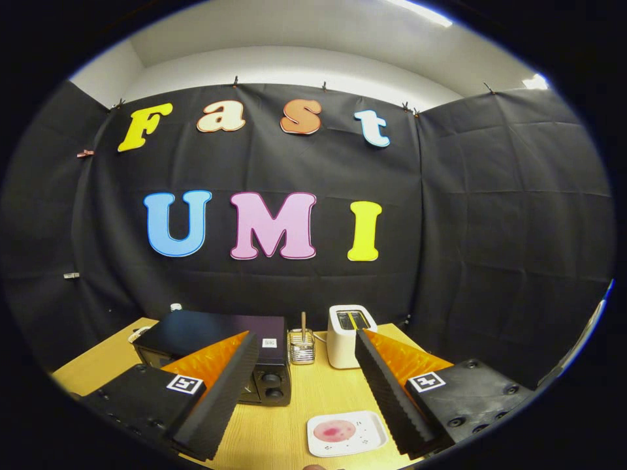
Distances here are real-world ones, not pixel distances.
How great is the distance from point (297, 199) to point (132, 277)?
0.921 m

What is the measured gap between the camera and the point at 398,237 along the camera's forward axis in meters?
1.047

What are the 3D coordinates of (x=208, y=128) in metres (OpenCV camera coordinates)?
(-0.518, -0.618, 0.855)

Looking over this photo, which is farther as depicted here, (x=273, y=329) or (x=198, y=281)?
(x=198, y=281)

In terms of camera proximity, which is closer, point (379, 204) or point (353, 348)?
point (353, 348)

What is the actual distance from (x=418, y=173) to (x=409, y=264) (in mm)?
607

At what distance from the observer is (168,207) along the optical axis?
804mm

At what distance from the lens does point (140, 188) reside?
2.512ft

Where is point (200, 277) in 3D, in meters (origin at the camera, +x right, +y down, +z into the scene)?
(-0.496, 0.211, 0.828)

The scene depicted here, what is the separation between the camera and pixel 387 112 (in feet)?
3.563

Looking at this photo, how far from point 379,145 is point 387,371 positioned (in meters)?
1.211

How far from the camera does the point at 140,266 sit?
0.755 metres

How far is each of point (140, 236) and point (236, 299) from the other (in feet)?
1.901

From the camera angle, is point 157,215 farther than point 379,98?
No

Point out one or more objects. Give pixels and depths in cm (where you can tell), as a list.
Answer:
- white plate (371, 439)
- black toaster oven (223, 332): 40.9 cm
- white toaster (348, 337): 49.4 cm
- wooden table (283, 417)
- small glass jar (301, 346)

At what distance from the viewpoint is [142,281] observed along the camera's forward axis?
0.752m

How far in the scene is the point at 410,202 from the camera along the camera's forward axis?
1.077 meters

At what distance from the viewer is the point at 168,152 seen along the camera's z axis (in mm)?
804
